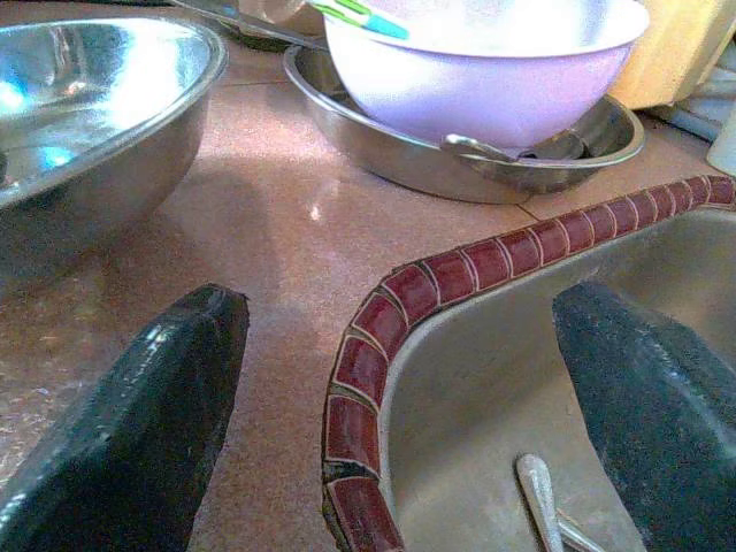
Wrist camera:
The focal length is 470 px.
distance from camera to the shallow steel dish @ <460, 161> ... 18.2 centimeters
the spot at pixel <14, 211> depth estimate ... 8.8 centimeters
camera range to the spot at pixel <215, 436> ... 8.1 centimeters
